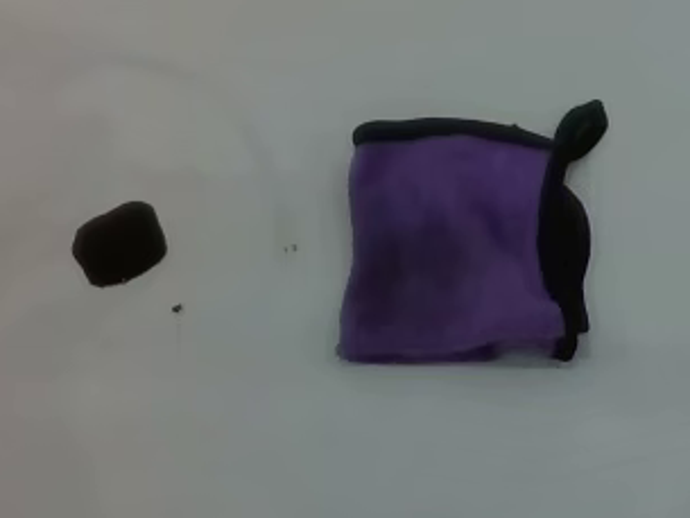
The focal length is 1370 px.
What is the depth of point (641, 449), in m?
0.54
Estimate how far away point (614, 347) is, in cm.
57.0
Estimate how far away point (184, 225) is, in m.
0.61
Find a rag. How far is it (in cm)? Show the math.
Location: (451, 247)
Edges: (351, 231), (589, 231)
Apparent size = 589 - 351 = 238 px
Physical size ~ 10.3 cm
Depth = focal length * physical size / apparent size = 1370 * 10.3 / 238 = 59.3 cm
